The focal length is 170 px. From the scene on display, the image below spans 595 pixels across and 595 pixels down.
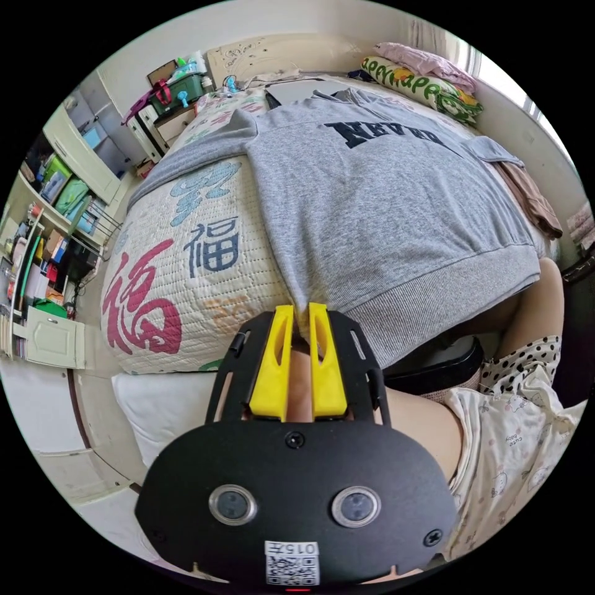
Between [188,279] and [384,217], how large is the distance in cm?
31.3

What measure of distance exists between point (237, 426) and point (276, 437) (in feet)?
0.046

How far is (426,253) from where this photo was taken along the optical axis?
0.199 m

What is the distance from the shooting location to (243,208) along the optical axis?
279 millimetres

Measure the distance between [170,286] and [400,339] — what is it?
0.343m

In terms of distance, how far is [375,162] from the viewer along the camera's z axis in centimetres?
25.0

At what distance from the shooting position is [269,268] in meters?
0.231

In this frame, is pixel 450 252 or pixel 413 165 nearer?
pixel 450 252

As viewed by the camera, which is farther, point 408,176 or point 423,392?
point 423,392

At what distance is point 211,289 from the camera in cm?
23.9

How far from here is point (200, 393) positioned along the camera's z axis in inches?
12.66

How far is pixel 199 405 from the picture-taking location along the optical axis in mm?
311

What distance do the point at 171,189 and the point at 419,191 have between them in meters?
0.583

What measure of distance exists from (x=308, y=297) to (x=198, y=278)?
0.564 feet

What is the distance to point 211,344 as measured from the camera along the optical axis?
28.3 cm

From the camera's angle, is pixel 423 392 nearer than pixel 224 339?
No

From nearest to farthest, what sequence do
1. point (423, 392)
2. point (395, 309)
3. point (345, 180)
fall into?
point (395, 309), point (345, 180), point (423, 392)

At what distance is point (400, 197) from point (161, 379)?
63.1cm

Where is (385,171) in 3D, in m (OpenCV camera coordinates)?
(0.160, -0.245, 0.245)

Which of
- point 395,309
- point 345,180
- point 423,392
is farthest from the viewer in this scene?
point 423,392

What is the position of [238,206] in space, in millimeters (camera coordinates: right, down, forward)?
(-113, -179, 284)

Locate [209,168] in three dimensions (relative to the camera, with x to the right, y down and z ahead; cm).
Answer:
(-24.1, -36.0, 34.4)

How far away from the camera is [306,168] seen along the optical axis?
0.269 m
